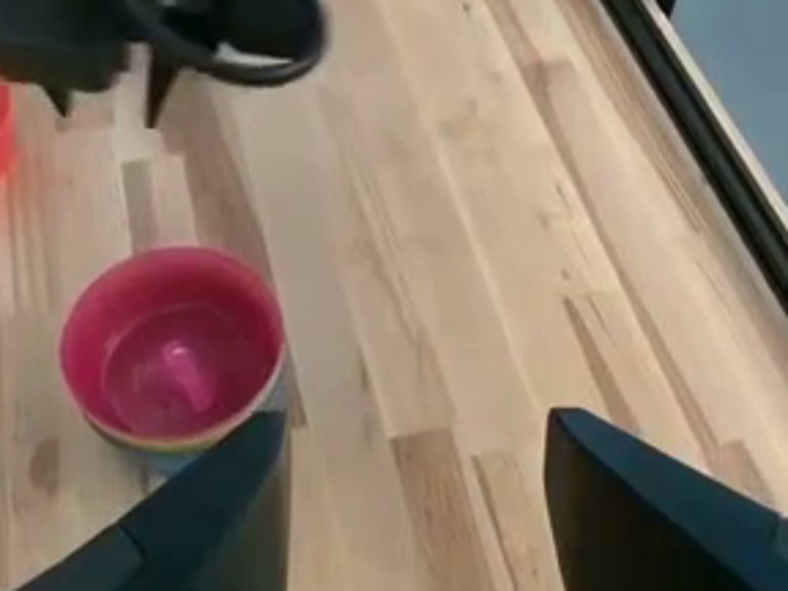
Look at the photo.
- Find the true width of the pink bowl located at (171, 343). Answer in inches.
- Approx. 4.8 inches
